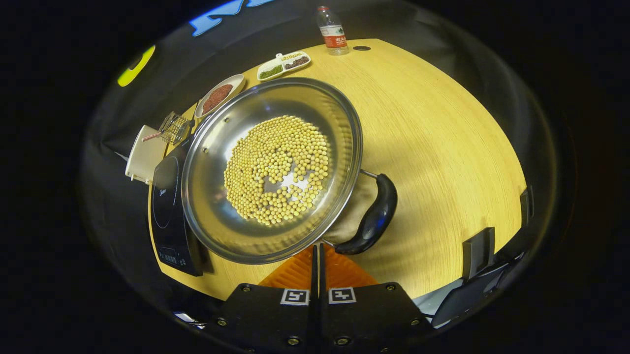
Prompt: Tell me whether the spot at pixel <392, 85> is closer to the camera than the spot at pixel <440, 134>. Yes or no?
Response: No.

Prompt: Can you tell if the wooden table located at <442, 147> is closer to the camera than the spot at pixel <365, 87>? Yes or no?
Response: Yes.

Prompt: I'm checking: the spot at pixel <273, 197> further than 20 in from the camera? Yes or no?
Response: No.

